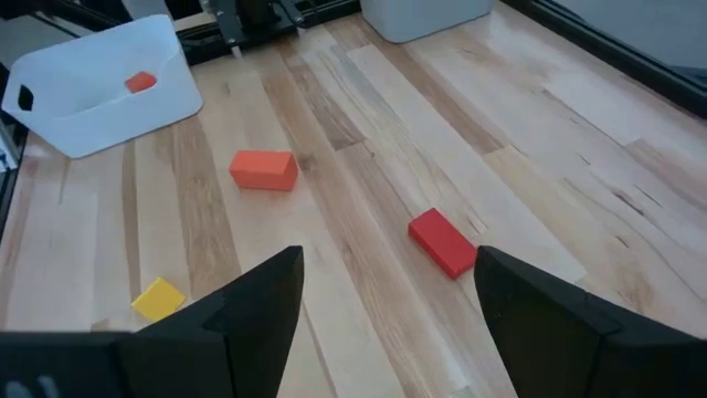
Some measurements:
[request] Would the gripper be moving toward the orange block near (263, 169) if it shifted to the right?
(1) Yes
(2) No
[reply] (2)
[request] Looking at the image, are the gripper's fingertips to the left or to the right of the red block near (433, 231)?
(1) right
(2) left
[reply] (2)
[request] To get to the red block near (433, 231), does the orange block near (263, 169) need to travel up or down in the frame?
(1) up
(2) down
[reply] (2)
